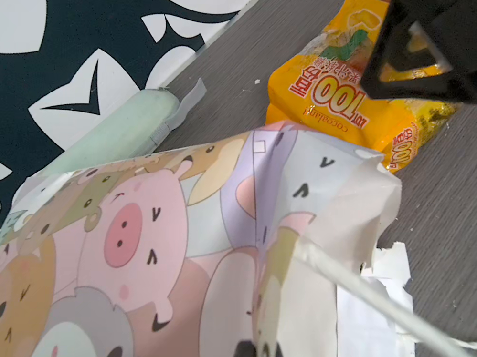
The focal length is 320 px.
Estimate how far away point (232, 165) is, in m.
0.144
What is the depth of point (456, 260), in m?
0.252
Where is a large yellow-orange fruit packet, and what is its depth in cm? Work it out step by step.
Pixel: (318, 96)
Opposite edges: (308, 45), (417, 151)
Apparent size = √((417 - 308)² + (151 - 45)²) = 152 px
True size ≈ 13.5 cm
Depth = focal length · true size / apparent size = 320 · 13.5 / 152 = 28.4 cm
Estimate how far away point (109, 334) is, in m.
0.135
